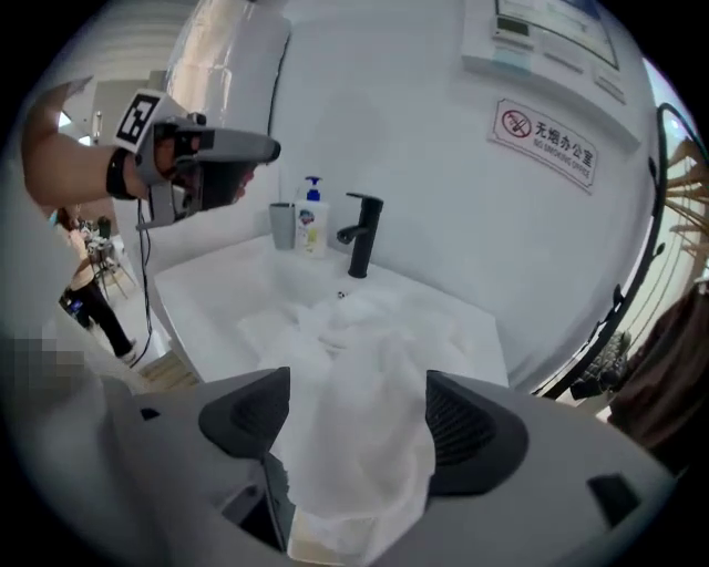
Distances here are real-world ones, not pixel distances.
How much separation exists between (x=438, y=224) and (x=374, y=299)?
225 millimetres

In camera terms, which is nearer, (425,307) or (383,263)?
(425,307)

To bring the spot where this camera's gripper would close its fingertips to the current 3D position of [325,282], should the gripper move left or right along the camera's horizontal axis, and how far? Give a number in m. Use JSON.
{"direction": "left", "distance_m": 0.063}

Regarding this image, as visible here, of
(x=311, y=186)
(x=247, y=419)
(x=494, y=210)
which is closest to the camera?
(x=247, y=419)

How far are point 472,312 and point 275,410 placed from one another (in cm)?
41.3

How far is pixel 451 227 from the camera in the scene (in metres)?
0.334

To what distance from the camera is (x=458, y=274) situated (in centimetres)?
36.1

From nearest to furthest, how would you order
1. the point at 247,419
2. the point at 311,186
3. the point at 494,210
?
1. the point at 247,419
2. the point at 494,210
3. the point at 311,186

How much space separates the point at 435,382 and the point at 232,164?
246 millimetres

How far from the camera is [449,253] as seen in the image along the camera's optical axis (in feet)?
1.170

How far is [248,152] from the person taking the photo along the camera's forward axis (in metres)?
0.117

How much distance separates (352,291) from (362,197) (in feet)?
0.617

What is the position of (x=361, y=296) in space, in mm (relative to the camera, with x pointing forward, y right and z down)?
(339, 11, 19)

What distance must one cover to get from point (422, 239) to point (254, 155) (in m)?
0.363

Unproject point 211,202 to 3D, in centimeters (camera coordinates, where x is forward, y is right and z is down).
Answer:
(15.1, -17.5, -10.3)

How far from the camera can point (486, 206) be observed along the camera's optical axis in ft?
0.907

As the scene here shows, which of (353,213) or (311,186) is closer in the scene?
(311,186)

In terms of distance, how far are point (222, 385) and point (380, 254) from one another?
43.4 cm

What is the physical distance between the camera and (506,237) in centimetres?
27.5

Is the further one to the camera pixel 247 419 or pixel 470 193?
pixel 470 193

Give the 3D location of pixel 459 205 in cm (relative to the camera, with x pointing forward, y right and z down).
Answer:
(30.7, 22.2, -17.7)

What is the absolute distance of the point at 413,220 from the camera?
14.65 inches

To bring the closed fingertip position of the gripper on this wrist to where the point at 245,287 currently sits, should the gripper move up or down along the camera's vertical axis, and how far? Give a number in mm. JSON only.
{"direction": "up", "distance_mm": 52}

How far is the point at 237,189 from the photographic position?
0.158 metres

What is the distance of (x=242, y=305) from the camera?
276 mm

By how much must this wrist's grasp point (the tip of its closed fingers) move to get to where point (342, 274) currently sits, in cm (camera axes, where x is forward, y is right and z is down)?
(29.0, -2.5, -8.4)

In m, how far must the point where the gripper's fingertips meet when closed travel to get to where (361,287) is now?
0.265
